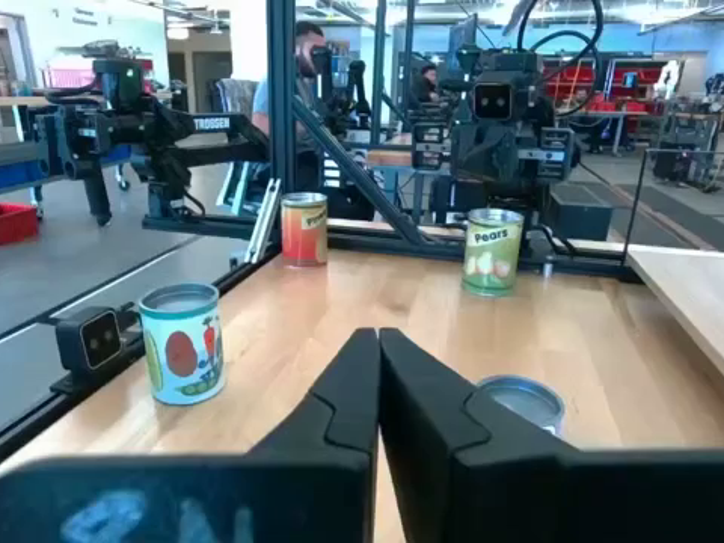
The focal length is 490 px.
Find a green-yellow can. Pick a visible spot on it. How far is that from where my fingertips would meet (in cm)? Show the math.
Where the fingertips would meet: pixel (384, 351), depth ≈ 10.9 cm
Green-yellow can: pixel (493, 236), depth ≈ 60.4 cm
Ahead = object depth - fingertip depth = 60.4 - 10.9 = 49.5 cm
Right of the fingertips ≈ 18.4 cm
Down from the fingertips ≈ -5.8 cm
Distance = √(ahead² + right² + down²) = √(49.5² + 18.4² + (-5.8)²) = 53.1 cm
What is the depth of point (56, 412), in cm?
39.6
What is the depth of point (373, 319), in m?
0.561
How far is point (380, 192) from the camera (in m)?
0.762
